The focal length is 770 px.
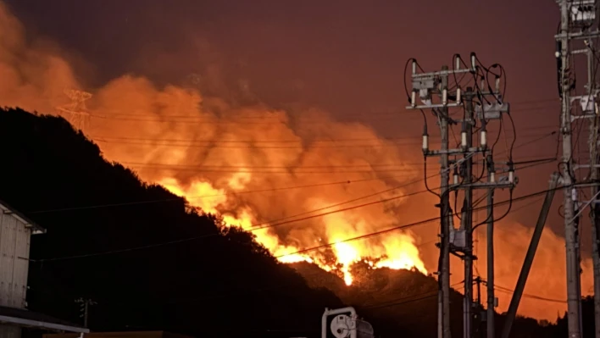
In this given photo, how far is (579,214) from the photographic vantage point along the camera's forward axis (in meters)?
21.7

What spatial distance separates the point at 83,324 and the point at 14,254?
26.8 meters

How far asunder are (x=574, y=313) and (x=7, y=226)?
1771 cm

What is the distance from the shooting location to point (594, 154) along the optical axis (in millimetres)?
24938

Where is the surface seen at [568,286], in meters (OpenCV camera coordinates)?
(7.33, 3.22, 21.00)

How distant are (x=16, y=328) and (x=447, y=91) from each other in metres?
16.5

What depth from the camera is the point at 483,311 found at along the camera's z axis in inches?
1216

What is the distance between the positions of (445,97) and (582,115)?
4807mm

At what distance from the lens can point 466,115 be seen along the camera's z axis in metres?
29.3

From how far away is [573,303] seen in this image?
2056cm

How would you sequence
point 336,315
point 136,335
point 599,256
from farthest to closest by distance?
point 599,256 → point 136,335 → point 336,315

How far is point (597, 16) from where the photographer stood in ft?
80.0

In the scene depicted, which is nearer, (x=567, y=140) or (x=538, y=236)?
(x=567, y=140)

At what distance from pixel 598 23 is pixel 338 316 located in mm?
15936

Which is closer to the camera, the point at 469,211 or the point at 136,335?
the point at 136,335

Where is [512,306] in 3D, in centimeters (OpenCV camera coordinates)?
(769, 497, 2784)

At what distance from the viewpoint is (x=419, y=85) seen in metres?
27.9

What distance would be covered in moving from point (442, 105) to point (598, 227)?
6.65 metres

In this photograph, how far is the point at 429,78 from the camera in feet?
91.6

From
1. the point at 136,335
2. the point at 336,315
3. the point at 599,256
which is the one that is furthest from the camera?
the point at 599,256

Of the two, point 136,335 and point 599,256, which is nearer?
point 136,335

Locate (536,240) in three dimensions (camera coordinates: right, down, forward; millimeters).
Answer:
(8365, 2523, 27250)

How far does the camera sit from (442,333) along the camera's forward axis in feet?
83.1
